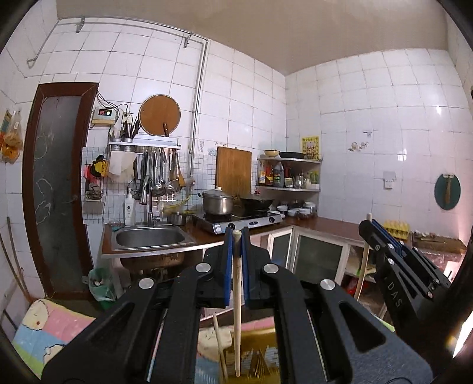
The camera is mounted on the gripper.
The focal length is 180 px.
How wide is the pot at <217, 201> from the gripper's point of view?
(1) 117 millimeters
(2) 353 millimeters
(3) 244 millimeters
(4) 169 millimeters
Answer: 3
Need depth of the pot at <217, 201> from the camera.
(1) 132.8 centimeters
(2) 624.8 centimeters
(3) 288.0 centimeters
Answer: 1
